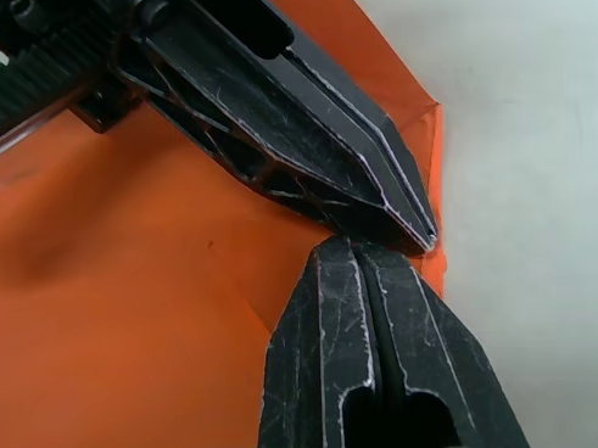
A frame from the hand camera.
depth from camera for pixel x=493, y=202
Round it. -> 12 cm
depth from camera for pixel x=275, y=126
Round it. -> 9 cm
depth from camera for pixel x=504, y=275
Round it. -> 11 cm
depth from camera for pixel x=372, y=140
Round it. -> 9 cm
depth from camera for pixel x=163, y=29
Round it. -> 8 cm
depth from camera for pixel x=565, y=421
Round it. -> 9 cm
Compute the depth of pixel x=213, y=163 in camera coordinates. Round it. -> 11 cm
